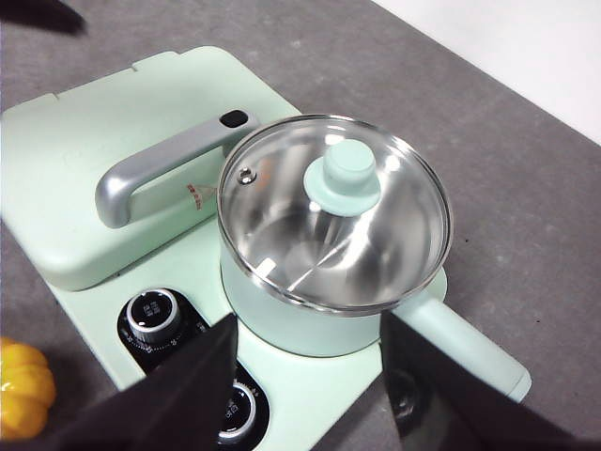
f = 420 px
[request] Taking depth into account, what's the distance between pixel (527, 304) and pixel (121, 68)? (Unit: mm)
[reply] 542 millimeters.
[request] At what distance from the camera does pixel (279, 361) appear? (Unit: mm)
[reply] 303 millimeters.
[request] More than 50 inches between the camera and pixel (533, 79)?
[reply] No.
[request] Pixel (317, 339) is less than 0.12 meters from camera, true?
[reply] No.
